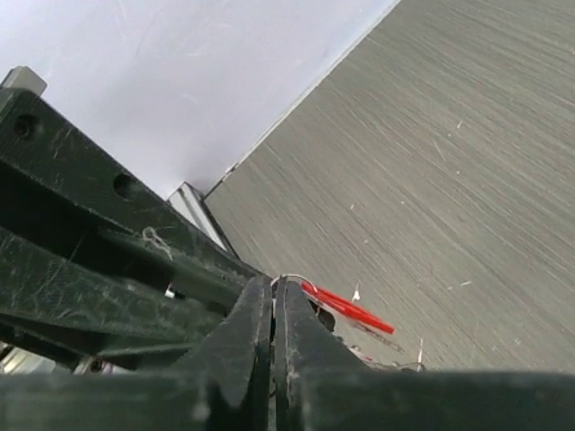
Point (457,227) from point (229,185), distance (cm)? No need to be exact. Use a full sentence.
The straight-line distance between point (457,227) and point (229,185) is 38 centimeters.
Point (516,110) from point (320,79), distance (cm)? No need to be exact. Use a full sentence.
The straight-line distance between point (516,110) and point (320,79) is 32 centimeters.
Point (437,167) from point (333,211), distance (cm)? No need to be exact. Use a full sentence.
The straight-line distance between point (437,167) and point (333,211) is 14 centimeters.
